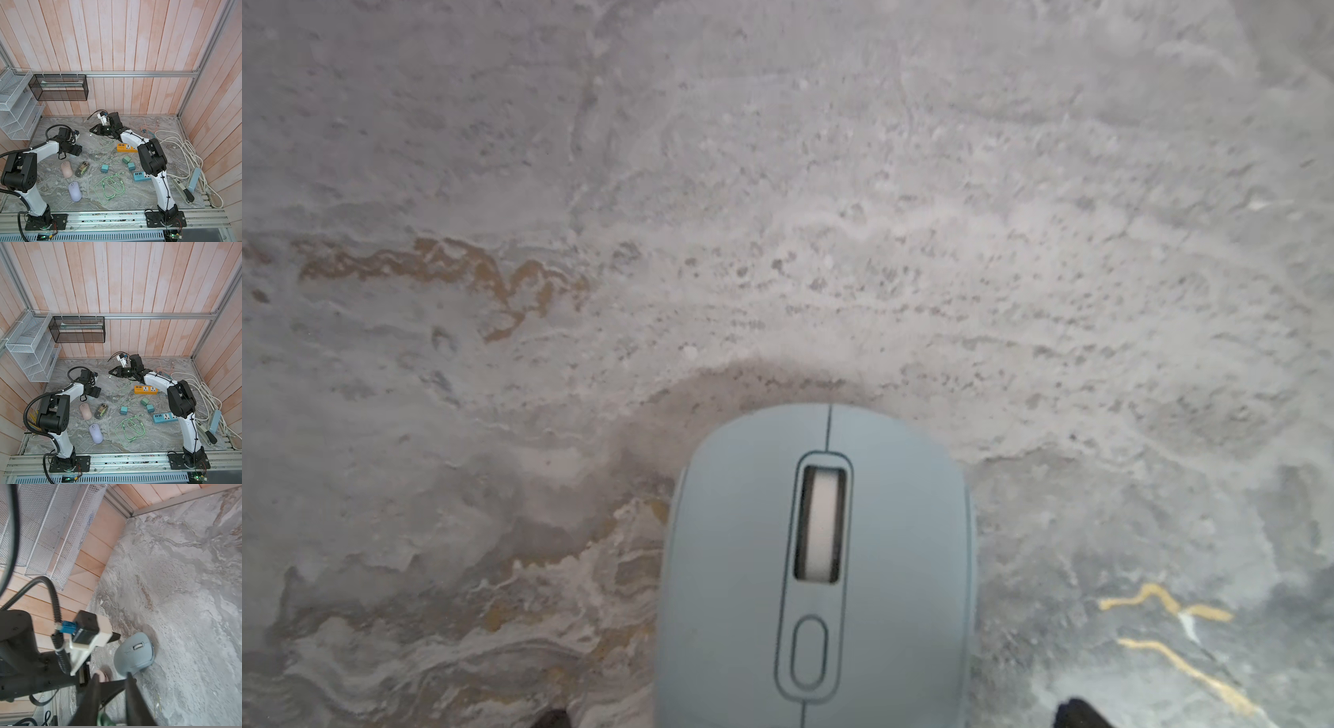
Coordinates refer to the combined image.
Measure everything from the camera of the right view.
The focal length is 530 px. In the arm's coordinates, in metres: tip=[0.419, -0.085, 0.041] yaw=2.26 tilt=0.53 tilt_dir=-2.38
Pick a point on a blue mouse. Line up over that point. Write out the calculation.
Blue mouse: pixel (814, 637)
Spot straight below the gripper: (821, 677)
Gap right in the picture ≈ 0.000 m
Gap up in the picture ≈ 0.018 m
Picture right, in the arm's axes = (cos(yaw), sin(yaw)) = (cos(2.26), sin(2.26)) = (-0.636, 0.772)
Picture up, in the arm's axes = (-sin(yaw), cos(yaw)) = (-0.772, -0.636)
Move = gap right · picture right + gap up · picture up = 0.000 · (-0.636, 0.772) + 0.018 · (-0.772, -0.636) = (-0.014, -0.011) m
New position = tip + move = (0.419, -0.085) + (-0.014, -0.011) = (0.405, -0.096) m
Distance to move = √((-0.014)² + (-0.011)²) = 0.018 m
Lined up already (within 0.02 m)? 0.018 < 0.02, so yes
